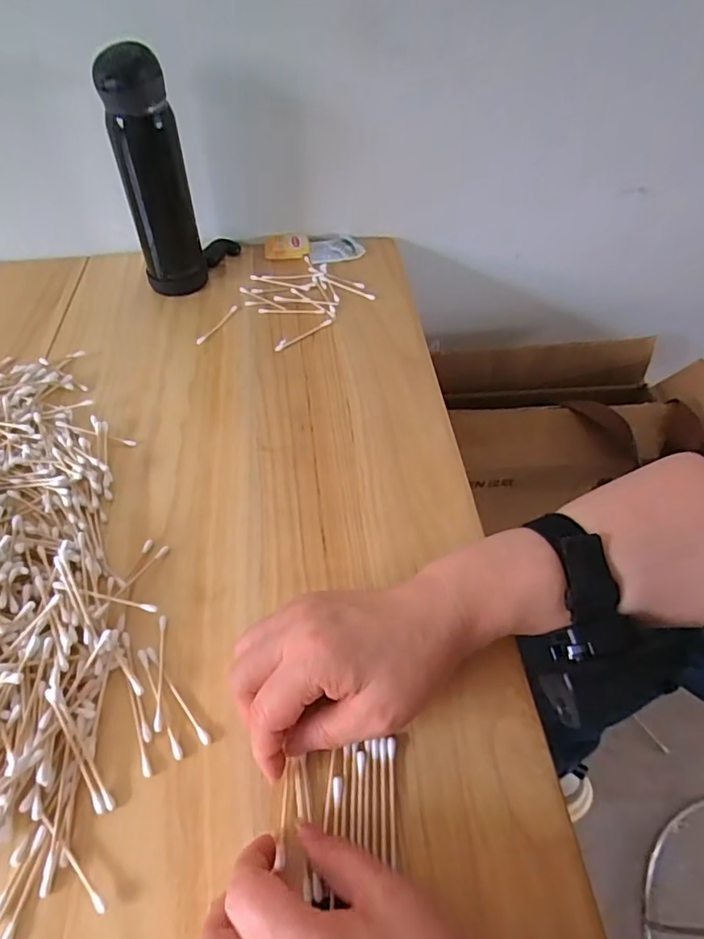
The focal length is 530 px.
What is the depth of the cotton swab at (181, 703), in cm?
32.1
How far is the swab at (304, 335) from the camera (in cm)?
54.2
